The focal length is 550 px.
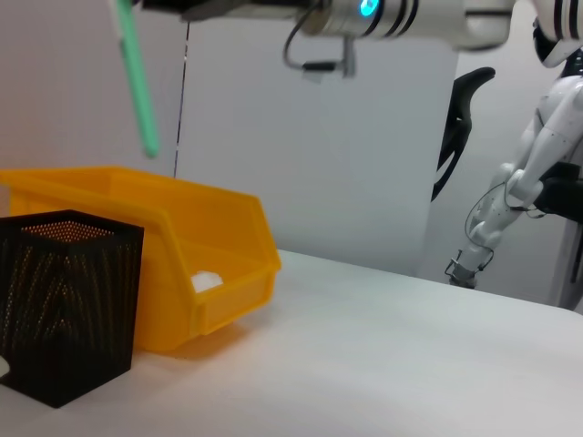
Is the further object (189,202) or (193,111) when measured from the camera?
(193,111)

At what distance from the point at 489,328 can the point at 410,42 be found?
0.411 m

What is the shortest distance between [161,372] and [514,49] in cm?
223.9

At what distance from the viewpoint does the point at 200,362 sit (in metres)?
0.441

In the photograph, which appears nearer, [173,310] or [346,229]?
[173,310]

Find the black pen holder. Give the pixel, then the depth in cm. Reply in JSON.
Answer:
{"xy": [65, 313], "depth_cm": 34.5}

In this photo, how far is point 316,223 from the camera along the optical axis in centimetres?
84.8

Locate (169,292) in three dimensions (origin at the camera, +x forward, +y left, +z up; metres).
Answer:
(0.417, 0.086, -0.054)

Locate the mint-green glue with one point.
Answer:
(135, 77)

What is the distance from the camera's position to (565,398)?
465mm

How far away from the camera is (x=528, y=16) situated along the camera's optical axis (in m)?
2.216

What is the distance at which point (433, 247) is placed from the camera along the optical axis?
2.481m

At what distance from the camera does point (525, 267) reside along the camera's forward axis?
7.747 feet

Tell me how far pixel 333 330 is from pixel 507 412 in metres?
0.172

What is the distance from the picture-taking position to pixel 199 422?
14.19 inches

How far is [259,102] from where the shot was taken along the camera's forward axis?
83.0 centimetres

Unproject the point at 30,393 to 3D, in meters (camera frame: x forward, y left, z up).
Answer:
(0.363, 0.165, -0.112)

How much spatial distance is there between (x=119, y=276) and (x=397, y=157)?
0.530 meters

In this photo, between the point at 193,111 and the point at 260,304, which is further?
the point at 193,111
